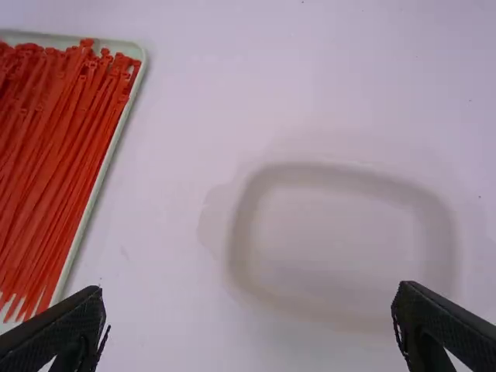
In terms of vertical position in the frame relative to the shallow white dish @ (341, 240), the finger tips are further down.
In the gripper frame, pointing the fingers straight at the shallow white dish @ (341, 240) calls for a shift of 8 cm to the right and 9 cm down.
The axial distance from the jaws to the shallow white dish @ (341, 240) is 16 cm.
